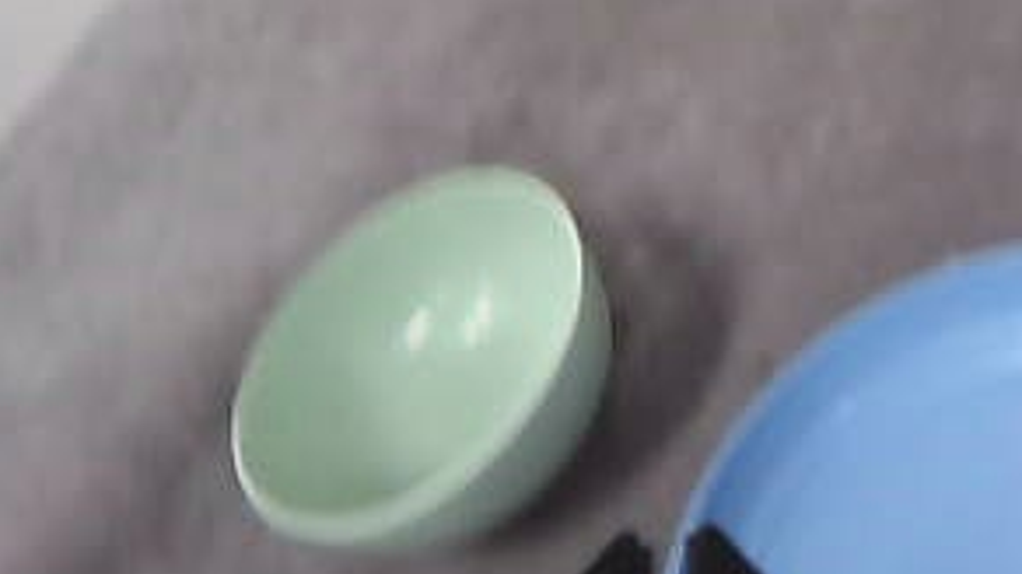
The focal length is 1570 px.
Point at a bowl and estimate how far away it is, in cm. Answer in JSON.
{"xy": [425, 355], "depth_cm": 56.4}
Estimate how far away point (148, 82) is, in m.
0.819
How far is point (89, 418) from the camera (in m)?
0.659
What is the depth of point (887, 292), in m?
0.486
